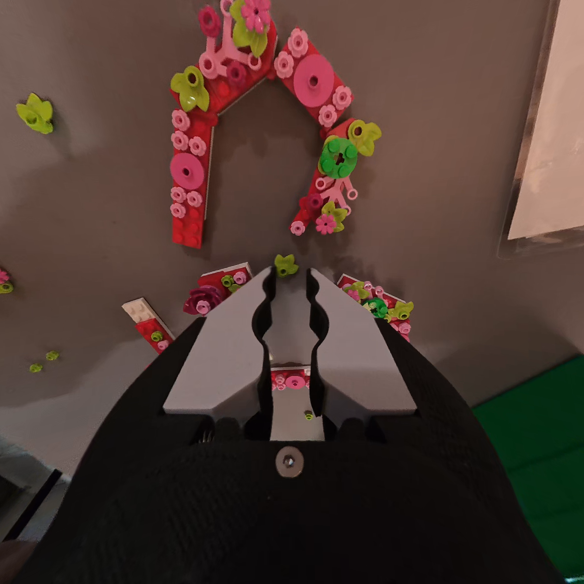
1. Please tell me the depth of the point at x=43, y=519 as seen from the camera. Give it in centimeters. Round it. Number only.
161
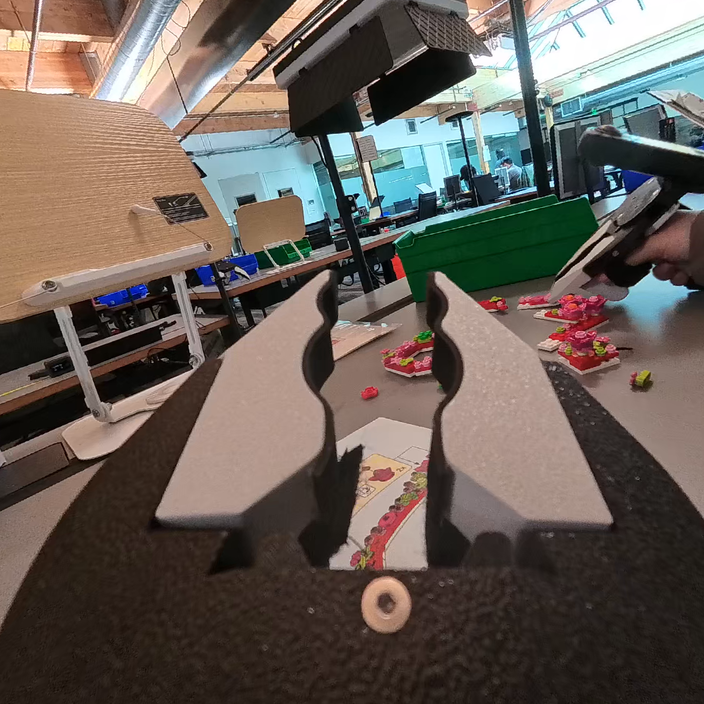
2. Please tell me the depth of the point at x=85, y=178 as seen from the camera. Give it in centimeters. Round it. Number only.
48
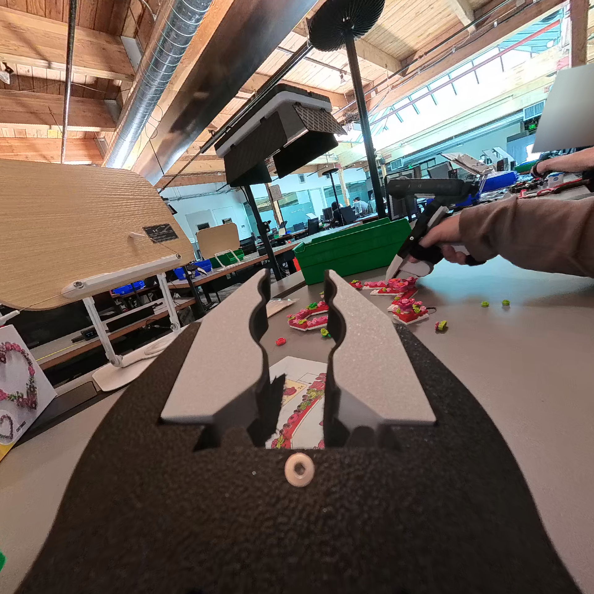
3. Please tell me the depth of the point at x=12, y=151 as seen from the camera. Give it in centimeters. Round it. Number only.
387
